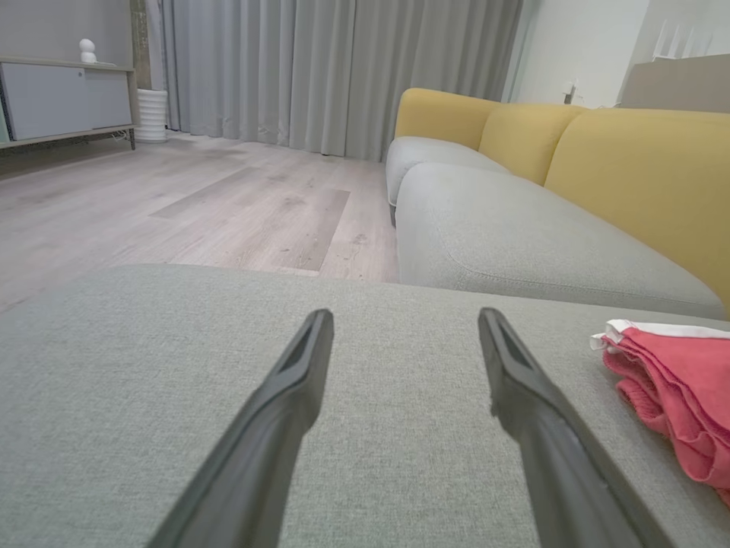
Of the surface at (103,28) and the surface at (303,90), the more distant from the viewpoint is the surface at (303,90).
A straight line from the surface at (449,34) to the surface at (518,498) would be 3.7 m long.
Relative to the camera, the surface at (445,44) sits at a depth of 3.2 m.
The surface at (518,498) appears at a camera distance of 0.2 m.
